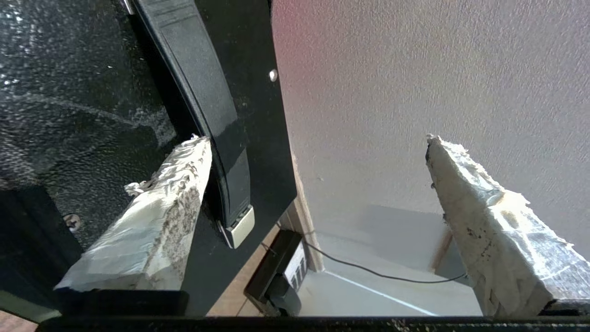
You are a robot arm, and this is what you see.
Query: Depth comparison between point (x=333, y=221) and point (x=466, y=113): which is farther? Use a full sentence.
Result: Of point (x=333, y=221) and point (x=466, y=113), the more distant from the viewpoint is point (x=333, y=221).
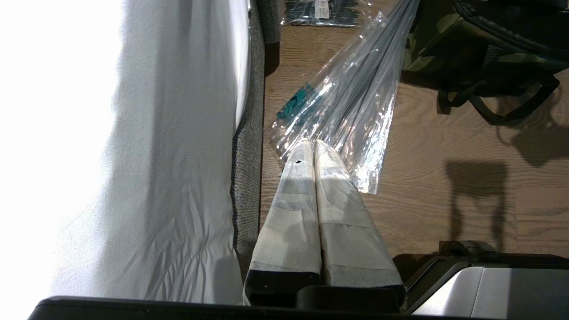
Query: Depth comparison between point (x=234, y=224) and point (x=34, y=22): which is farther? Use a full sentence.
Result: Of point (x=234, y=224) and point (x=34, y=22), the more distant from the viewpoint is point (x=234, y=224).
